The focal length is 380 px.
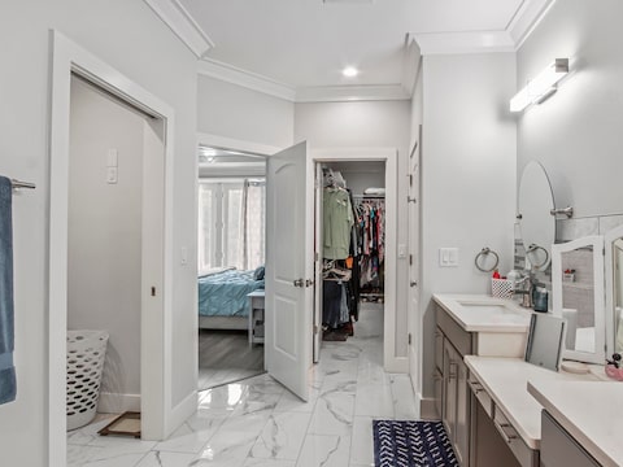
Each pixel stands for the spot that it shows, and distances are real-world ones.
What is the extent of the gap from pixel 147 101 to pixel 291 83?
153 cm

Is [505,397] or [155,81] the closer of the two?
[505,397]

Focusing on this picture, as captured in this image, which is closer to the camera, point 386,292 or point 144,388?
point 144,388

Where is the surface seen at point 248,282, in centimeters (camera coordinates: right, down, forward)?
(-75, 59, 462)

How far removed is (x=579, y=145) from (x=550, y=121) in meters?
0.35

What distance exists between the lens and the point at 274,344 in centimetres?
326

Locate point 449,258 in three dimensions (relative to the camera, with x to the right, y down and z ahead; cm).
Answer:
(94, 17, 247)

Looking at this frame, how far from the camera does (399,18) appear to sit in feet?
7.47

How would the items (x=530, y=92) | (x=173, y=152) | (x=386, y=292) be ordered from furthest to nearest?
1. (x=386, y=292)
2. (x=173, y=152)
3. (x=530, y=92)

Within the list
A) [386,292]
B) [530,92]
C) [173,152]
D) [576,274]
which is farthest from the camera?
[386,292]

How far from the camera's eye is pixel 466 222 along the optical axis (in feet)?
8.06

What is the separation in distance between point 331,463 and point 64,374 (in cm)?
138

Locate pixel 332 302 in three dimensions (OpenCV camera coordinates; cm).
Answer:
(26, 81, 439)

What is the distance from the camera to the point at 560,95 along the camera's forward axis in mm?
1822

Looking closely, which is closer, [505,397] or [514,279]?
[505,397]

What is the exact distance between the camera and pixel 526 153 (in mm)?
2231

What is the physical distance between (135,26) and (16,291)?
4.69 feet

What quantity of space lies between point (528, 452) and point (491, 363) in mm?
568

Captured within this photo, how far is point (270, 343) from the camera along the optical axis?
10.9ft

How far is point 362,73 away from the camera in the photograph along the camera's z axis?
307 centimetres

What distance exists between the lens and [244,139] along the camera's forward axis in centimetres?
315

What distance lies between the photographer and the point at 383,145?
338cm

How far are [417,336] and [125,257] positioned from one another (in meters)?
2.18
